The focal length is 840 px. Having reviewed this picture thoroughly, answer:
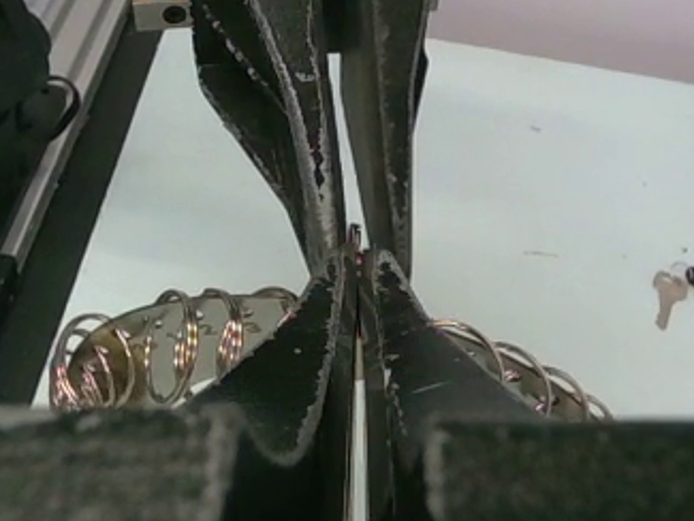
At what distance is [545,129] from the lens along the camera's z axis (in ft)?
2.310

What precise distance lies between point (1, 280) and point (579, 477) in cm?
53.4

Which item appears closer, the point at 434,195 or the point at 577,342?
the point at 577,342

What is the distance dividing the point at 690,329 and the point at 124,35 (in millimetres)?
503

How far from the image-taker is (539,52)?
0.827 metres

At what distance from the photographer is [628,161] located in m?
0.696

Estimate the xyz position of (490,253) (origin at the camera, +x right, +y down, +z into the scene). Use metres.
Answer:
(0.104, -0.006, 0.605)

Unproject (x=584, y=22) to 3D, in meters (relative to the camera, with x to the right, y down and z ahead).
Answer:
(0.233, -0.234, 0.795)

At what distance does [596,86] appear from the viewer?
0.755 m

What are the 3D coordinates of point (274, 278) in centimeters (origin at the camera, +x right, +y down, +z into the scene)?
(-4.8, 1.1, 56.0)

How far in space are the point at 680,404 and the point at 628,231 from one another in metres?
0.149

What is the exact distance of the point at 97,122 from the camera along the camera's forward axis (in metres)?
0.626

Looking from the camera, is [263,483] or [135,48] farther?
[135,48]

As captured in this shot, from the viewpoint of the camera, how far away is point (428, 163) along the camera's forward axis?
0.653 m

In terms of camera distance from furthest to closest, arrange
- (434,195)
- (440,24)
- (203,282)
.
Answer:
(440,24), (434,195), (203,282)

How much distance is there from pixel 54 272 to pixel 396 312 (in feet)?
1.550

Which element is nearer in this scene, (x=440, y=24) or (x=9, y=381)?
(x=9, y=381)

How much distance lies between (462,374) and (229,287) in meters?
0.468

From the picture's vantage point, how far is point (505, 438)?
0.114 ft

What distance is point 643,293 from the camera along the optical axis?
0.606 metres

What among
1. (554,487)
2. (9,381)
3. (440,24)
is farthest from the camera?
(440,24)

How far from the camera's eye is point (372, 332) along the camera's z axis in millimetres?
105

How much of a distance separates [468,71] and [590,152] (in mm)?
131
